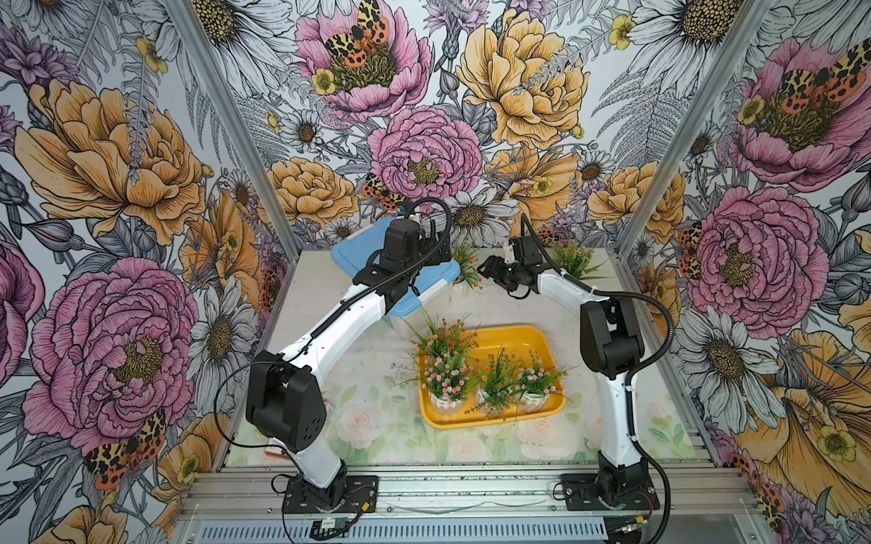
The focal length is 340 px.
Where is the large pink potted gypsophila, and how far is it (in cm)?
(446, 375), 78.3 cm
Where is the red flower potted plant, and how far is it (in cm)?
(457, 335), 87.8 cm
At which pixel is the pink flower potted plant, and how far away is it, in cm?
(536, 384), 77.0 cm
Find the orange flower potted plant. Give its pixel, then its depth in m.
(498, 387), 0.759 m
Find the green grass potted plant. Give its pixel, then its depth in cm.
(581, 262), 99.4 cm
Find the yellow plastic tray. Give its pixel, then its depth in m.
(522, 343), 0.975 m
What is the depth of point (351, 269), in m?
0.95
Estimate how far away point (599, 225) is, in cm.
120.7
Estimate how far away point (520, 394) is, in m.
0.80
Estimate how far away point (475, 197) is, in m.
1.13
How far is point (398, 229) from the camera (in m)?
0.62
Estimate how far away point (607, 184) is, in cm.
108.3
